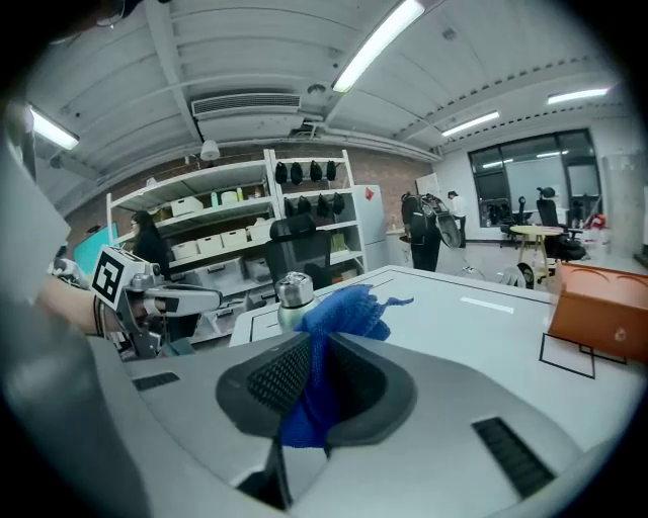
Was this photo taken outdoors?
No, it's indoors
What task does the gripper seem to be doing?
Picking up or moving a cloth
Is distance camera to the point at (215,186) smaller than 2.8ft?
no
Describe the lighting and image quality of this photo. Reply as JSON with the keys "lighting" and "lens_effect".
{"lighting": "bright indoor ceiling lights", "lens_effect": "wide-angle fisheye distortion with dark corners"}
